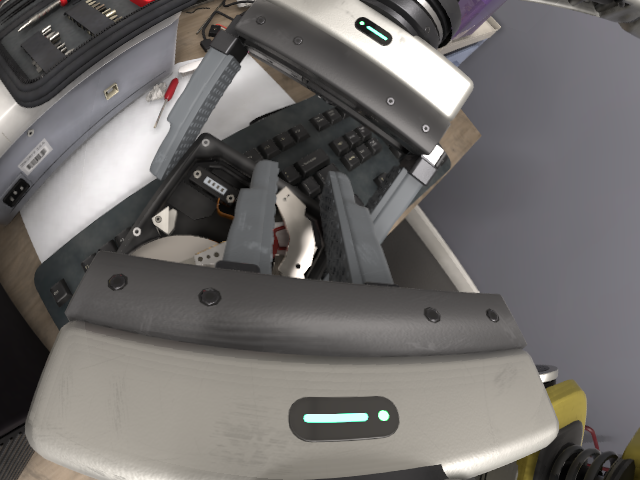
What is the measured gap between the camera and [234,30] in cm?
12.5

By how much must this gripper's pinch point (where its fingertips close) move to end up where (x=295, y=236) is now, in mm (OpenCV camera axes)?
(-3, 26, 17)

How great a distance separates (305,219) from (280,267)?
30 millimetres

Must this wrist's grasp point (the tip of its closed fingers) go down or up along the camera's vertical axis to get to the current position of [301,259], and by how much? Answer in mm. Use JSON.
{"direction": "down", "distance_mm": 39}

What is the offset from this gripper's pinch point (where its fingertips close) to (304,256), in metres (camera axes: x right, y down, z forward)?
(0.002, 0.037, 0.017)

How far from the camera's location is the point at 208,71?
130 mm

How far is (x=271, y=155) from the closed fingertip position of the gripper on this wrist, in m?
0.139

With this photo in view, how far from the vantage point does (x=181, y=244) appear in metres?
0.151

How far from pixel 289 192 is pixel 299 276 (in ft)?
0.153

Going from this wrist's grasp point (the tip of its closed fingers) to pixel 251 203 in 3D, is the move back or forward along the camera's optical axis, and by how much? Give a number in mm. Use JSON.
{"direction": "back", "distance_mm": 42}

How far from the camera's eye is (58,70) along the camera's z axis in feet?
0.406

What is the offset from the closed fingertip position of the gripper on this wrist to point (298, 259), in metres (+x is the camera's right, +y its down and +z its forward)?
(-0.002, 0.039, 0.016)

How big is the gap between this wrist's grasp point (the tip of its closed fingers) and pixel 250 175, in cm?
3.7

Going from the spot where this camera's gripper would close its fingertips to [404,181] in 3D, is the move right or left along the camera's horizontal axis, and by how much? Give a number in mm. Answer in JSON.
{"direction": "right", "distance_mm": 53}

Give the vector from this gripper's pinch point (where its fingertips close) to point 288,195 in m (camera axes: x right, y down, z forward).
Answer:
(-0.007, 0.004, 0.017)

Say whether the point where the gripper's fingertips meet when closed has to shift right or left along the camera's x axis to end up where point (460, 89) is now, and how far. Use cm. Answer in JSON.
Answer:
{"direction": "right", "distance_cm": 7.7}

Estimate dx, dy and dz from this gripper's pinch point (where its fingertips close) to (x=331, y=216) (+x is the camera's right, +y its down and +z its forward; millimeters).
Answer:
(15, 18, -22)

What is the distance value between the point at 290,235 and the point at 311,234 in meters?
0.012

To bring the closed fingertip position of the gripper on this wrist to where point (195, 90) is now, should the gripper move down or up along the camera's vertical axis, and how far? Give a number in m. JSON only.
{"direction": "up", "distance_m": 0.047}

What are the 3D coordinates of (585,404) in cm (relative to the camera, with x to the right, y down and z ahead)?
(44.0, 27.2, 31.8)
